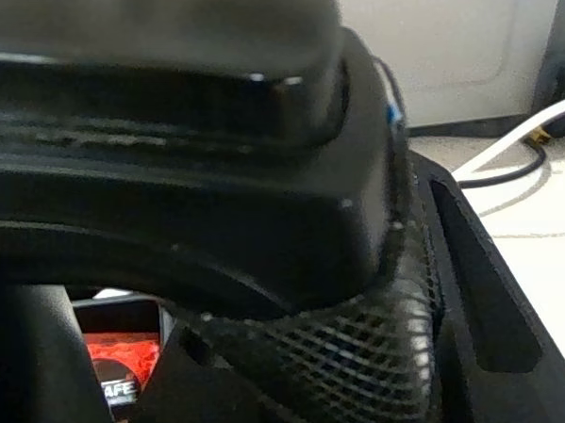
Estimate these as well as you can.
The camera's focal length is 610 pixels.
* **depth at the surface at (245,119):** 2.1 inches.
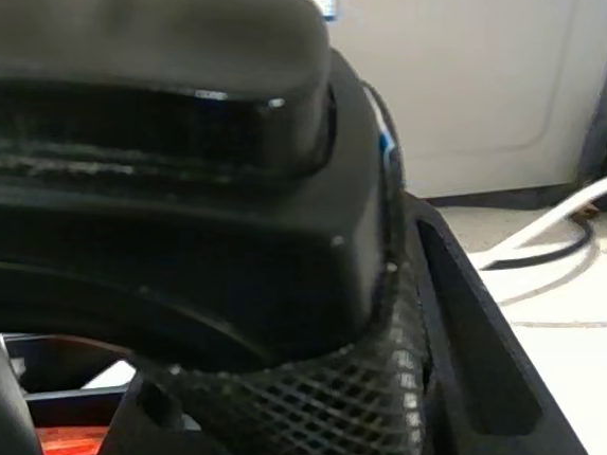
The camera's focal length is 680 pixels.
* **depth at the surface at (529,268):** 20.6 inches.
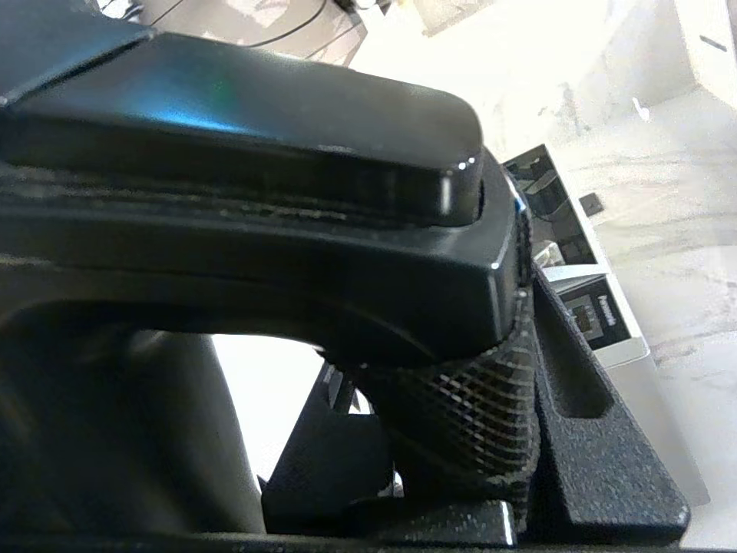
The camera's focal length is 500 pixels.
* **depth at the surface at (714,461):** 25.4 inches.
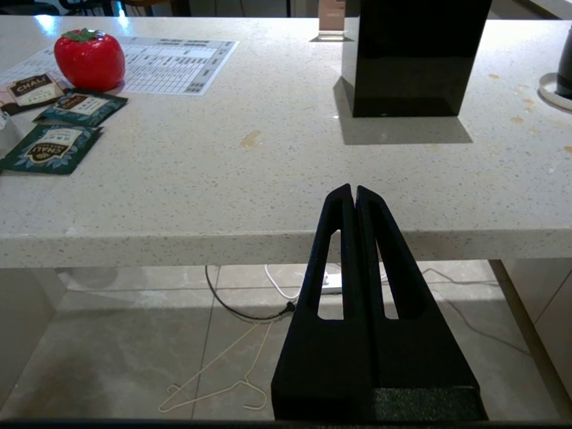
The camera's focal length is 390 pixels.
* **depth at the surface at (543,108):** 18.6 inches.
